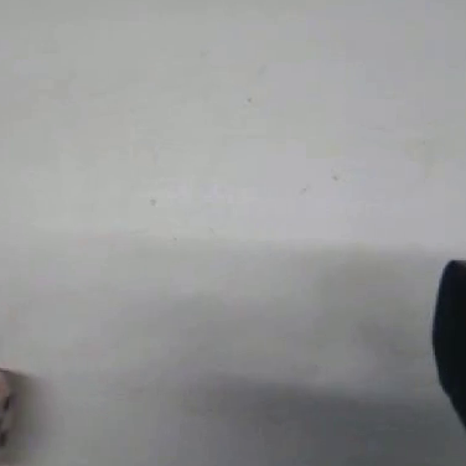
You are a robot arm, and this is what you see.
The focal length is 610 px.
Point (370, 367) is 0.0 cm above the work surface.
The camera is 19.8 cm above the work surface.
